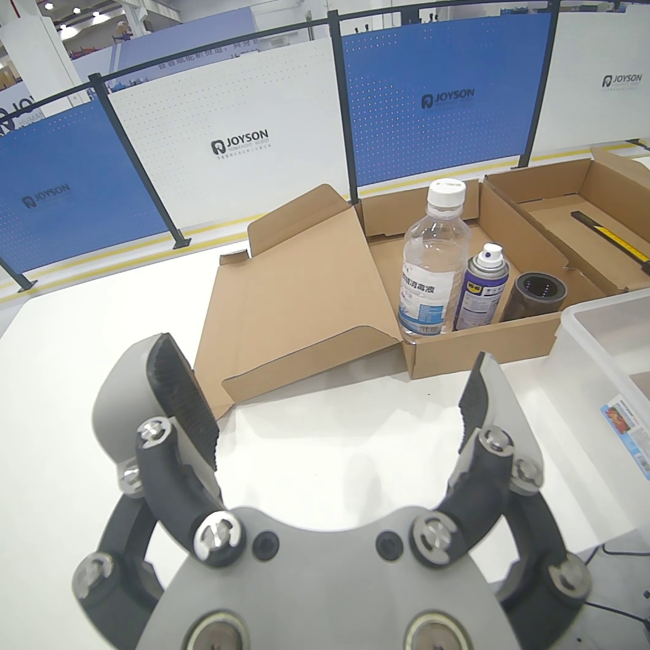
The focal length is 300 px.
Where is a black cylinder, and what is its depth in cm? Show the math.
Position in the image: (537, 294)
Edges: (509, 298), (565, 287)
Size in pixels = √((565 − 509)² + (298 − 287)²) = 57 px
True size ≈ 5.6 cm
Distance from the camera = focal length × true size ÷ size in pixels = 300 × 5.6 ÷ 57 = 29.5 cm
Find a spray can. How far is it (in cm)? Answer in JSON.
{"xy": [488, 269], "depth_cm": 29.4}
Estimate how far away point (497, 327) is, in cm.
28.7
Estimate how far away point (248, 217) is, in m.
2.42
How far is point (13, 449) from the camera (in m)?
0.35
